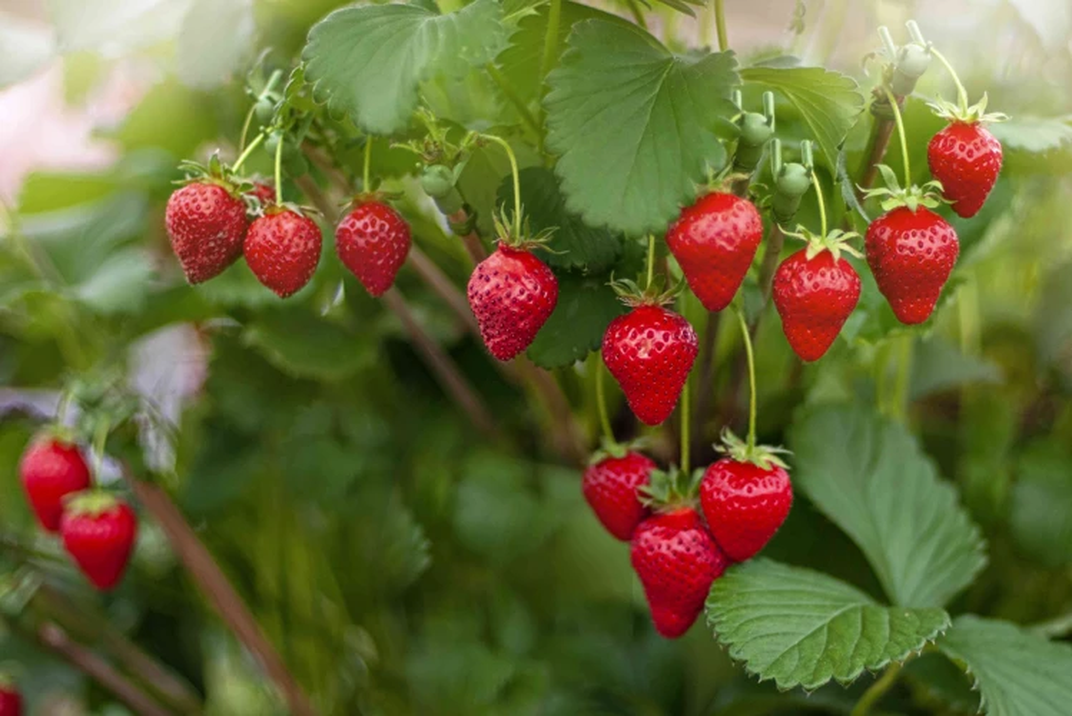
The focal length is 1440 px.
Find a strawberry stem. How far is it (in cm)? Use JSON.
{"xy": [899, 133], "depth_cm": 39.5}
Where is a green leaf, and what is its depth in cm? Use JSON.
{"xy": [810, 625], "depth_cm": 40.6}
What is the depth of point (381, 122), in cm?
36.1
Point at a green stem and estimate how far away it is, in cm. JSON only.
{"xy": [750, 377], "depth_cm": 40.9}
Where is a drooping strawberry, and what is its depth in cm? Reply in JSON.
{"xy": [674, 554], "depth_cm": 41.2}
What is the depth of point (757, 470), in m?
0.41
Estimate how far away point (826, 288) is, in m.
0.38
